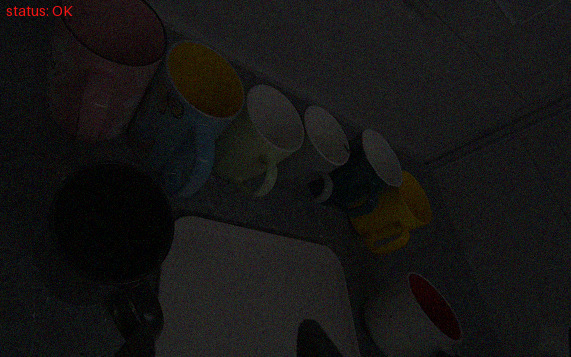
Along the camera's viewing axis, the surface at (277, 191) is 0.45 metres out.
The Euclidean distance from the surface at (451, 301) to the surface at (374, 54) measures 0.47 metres.
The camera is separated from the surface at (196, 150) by 0.25 metres.
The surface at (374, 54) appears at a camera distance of 0.60 metres.
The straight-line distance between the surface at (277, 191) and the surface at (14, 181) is 0.32 metres.
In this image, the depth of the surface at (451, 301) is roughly 0.66 metres.
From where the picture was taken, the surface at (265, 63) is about 0.57 metres away.
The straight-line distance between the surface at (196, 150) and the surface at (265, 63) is 0.36 metres.
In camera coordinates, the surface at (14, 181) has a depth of 0.22 metres.
